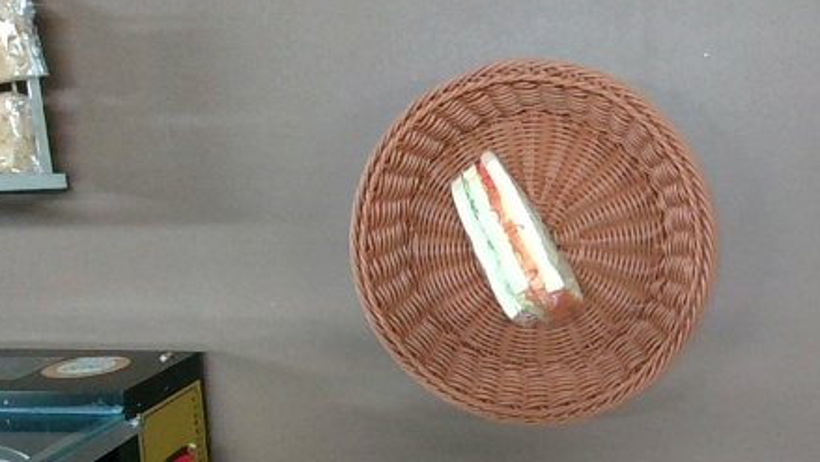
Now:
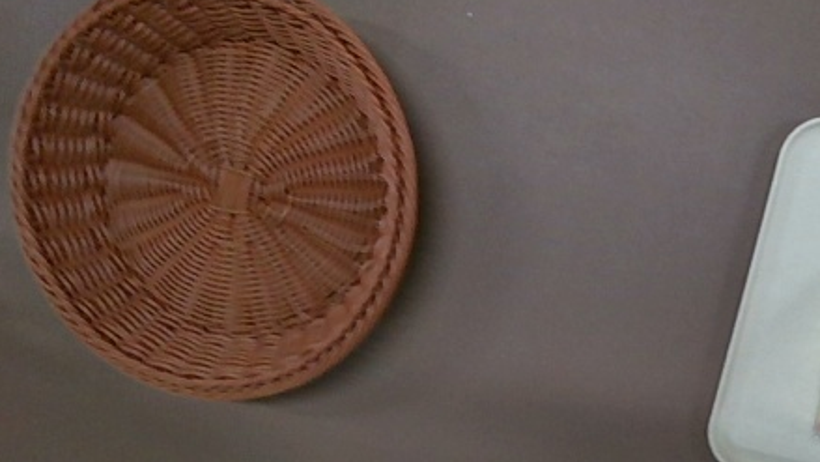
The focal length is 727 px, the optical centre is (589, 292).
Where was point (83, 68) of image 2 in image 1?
[395, 168]
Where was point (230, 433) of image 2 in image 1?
[551, 444]
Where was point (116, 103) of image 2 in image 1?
[413, 190]
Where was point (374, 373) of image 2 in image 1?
[668, 370]
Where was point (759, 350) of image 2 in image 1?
out of view
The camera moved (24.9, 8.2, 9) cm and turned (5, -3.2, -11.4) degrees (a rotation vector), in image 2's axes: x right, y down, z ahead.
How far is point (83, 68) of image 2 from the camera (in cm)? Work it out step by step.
Same point in image 1: (395, 168)
Lens distortion: small
Without the rotation = (395, 168) rotated by (-5, 3.2, 11.4) degrees = (461, 202)
Disparity in x = 461 − 83 = 378 px
Pixels from centre = 461 − 589 = -128 px
Depth = (focal length × move right − pixels from centre × move ahead) ÷ disparity = (727 × 24.9 − (-128) × 9) ÷ 378 = (18102.3 − (-1152)) ÷ 378 = 19254.3 ÷ 378 = 50.9 cm
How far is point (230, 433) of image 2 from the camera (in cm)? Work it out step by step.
Same point in image 1: (551, 444)
Lens distortion: small
Without the rotation = (551, 444) rotated by (-5, 3.2, 11.4) degrees = (555, 504)
Disparity in x = 555 − 230 = 325 px
Pixels from centre = 555 − 589 = -34 px
Depth = (focal length × move right − pixels from centre × move ahead) ÷ disparity = (727 × 24.9 − (-34) × 9) ÷ 325 = (18102.3 − (-306)) ÷ 325 = 18408.3 ÷ 325 = 56.6 cm
